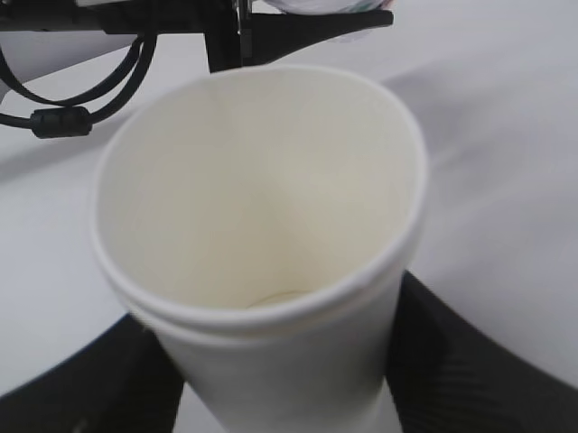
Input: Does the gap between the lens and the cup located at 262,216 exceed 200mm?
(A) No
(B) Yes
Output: A
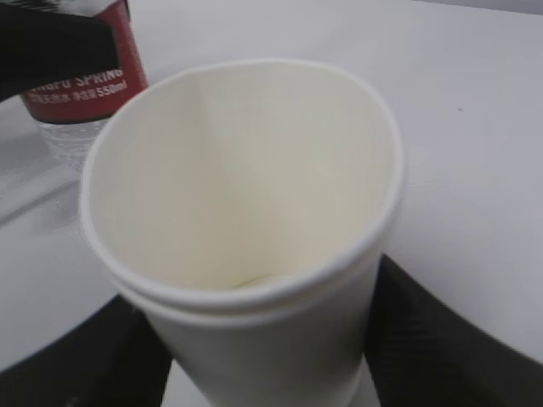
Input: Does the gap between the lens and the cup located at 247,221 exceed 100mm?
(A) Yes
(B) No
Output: A
